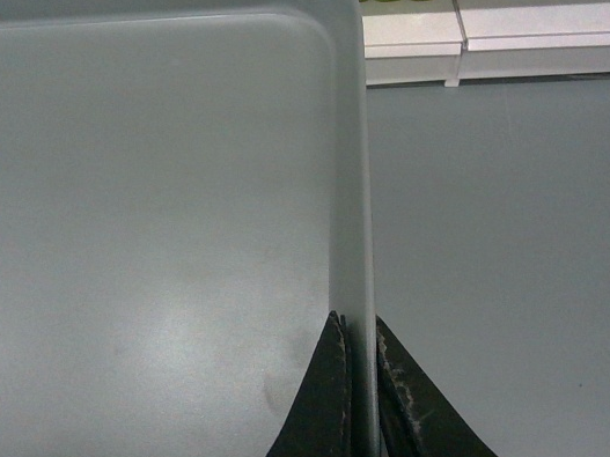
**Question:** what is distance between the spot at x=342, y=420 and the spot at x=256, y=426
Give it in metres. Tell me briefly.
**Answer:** Between the spot at x=342, y=420 and the spot at x=256, y=426, the distance is 0.034 metres.

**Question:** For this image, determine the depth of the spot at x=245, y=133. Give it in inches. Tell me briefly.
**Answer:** Seen from the camera, the spot at x=245, y=133 lies at a depth of 5.1 inches.

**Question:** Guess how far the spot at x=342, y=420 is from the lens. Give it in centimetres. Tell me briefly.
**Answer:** The spot at x=342, y=420 lies at roughly 6.8 centimetres from the camera.

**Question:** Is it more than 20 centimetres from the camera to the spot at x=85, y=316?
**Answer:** No.

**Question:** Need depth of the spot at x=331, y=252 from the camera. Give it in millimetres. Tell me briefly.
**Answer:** The range from the camera to the spot at x=331, y=252 is 112 millimetres.

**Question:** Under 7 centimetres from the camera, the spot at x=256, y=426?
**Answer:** No.

